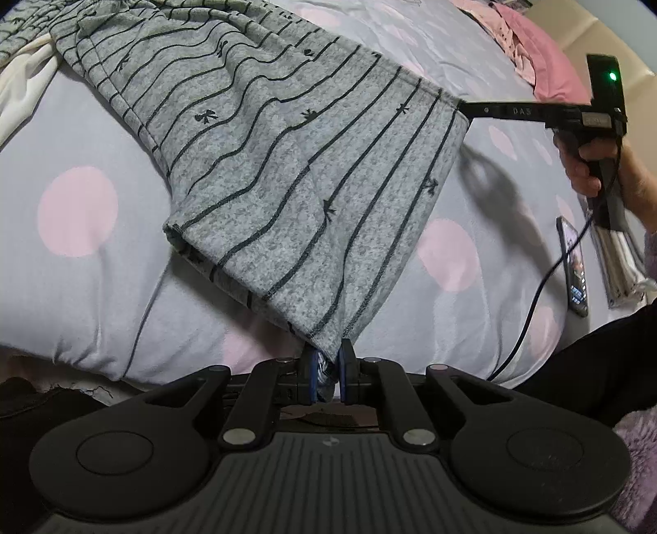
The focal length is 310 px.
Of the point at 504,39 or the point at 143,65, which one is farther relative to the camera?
the point at 504,39

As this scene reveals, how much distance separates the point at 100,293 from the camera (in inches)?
6.00

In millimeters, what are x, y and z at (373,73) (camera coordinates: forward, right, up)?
(279, 45, 220)

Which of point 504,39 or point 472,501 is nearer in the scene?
point 472,501

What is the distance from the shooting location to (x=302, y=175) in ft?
0.584

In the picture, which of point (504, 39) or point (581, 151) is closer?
point (581, 151)

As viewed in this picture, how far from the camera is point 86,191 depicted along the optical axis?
6.28 inches

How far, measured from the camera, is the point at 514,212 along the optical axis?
1.140 ft

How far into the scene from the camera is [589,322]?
1.255 feet

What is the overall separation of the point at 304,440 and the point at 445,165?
27.4cm

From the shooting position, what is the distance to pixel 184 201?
156 mm

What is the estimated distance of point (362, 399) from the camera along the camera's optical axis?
0.318ft

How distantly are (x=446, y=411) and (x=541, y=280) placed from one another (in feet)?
1.152

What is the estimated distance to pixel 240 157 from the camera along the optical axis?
0.592 feet

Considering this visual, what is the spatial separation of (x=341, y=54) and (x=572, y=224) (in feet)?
1.612

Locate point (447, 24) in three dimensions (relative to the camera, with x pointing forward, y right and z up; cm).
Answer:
(61.3, 33.5, 72.6)

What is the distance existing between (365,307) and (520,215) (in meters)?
0.294
